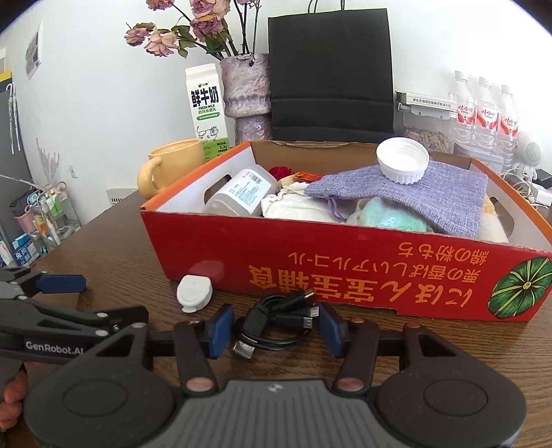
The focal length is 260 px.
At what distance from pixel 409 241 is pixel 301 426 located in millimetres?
111

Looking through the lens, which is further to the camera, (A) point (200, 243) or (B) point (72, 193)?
(B) point (72, 193)

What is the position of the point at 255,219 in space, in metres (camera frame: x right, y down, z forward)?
(-0.012, -0.017, 0.144)

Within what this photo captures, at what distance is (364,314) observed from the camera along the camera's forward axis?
0.16m

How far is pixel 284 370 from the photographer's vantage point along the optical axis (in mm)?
138

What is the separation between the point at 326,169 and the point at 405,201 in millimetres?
212

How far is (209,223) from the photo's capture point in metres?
0.16

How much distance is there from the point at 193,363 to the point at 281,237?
3.71 inches

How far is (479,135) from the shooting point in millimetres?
380

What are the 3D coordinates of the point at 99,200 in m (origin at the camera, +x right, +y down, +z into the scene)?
(-0.976, -0.267, 1.149)

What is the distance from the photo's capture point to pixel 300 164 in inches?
13.57

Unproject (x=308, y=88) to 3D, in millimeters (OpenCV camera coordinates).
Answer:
(64, -320, 437)

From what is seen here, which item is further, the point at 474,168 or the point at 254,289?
the point at 474,168

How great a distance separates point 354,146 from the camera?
0.31 metres

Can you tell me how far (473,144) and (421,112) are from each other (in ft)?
0.53

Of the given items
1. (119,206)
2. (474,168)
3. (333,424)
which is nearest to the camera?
(333,424)

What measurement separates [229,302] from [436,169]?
204 millimetres

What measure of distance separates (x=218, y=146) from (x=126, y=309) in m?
0.47

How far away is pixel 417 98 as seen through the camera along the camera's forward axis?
328 millimetres

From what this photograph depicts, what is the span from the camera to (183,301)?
0.18 meters

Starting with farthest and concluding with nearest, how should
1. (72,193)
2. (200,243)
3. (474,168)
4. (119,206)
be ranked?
(72,193) → (119,206) → (474,168) → (200,243)

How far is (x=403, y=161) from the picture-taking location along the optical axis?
0.536ft

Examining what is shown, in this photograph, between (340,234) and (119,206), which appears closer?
(340,234)
